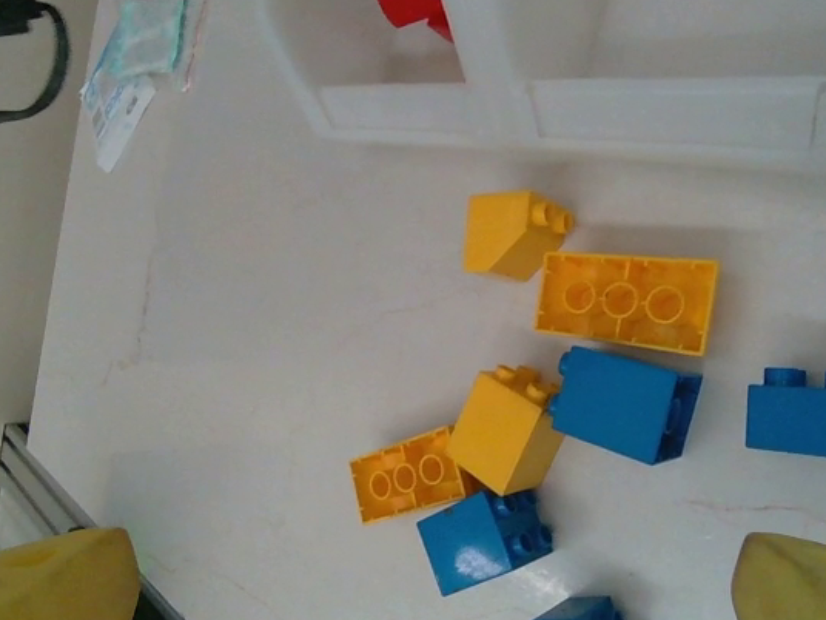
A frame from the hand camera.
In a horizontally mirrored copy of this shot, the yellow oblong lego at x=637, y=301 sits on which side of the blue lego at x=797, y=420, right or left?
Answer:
right
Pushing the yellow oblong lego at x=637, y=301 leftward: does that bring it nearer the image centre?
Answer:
yes
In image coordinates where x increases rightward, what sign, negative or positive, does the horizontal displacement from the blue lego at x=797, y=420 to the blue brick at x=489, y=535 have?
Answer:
negative
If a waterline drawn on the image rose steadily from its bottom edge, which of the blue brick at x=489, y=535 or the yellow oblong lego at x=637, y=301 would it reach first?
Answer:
the blue brick
